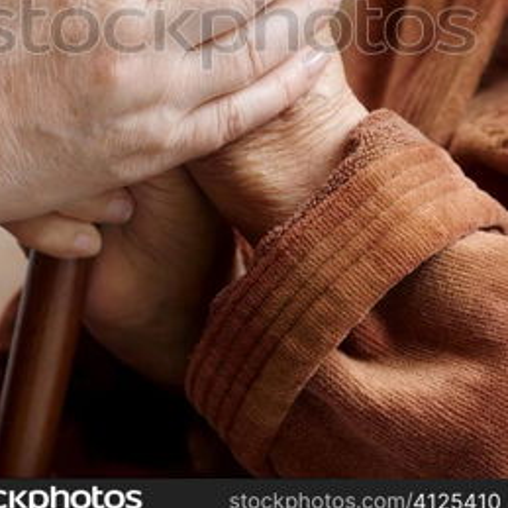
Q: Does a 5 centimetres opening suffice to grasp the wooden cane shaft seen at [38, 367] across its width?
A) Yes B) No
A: A
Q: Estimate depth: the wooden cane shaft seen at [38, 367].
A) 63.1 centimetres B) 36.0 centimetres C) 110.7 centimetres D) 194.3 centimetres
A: A
